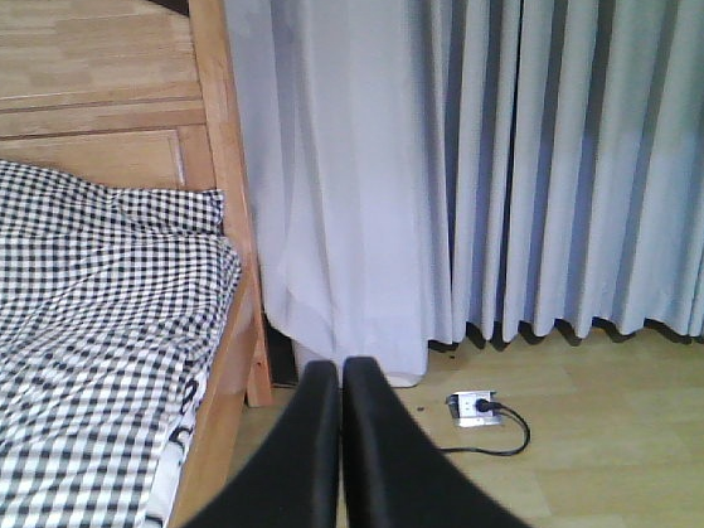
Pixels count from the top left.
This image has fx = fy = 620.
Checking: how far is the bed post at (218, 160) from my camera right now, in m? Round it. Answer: 1.29 metres
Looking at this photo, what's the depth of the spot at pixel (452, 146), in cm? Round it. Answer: 150 centimetres
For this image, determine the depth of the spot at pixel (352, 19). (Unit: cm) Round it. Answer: 131 centimetres
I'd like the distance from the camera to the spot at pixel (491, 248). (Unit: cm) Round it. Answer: 160 centimetres
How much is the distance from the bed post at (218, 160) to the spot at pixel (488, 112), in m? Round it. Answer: 0.66 metres
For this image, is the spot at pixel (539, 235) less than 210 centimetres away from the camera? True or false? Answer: True
